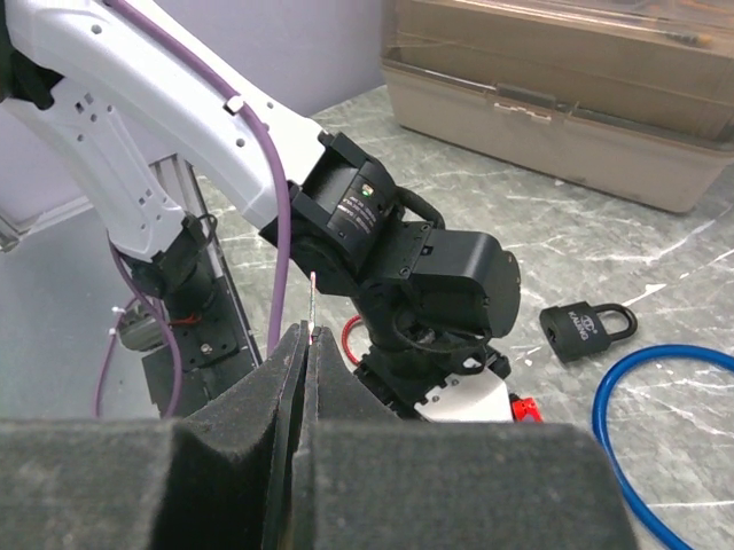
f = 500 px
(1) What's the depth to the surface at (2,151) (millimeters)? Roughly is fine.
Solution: Approximately 657 millimeters.
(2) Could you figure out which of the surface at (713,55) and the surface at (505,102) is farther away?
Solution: The surface at (505,102).
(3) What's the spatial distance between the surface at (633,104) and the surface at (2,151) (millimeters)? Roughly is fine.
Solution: Approximately 799 millimeters.
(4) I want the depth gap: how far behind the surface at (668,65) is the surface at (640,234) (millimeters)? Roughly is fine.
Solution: Approximately 110 millimeters.
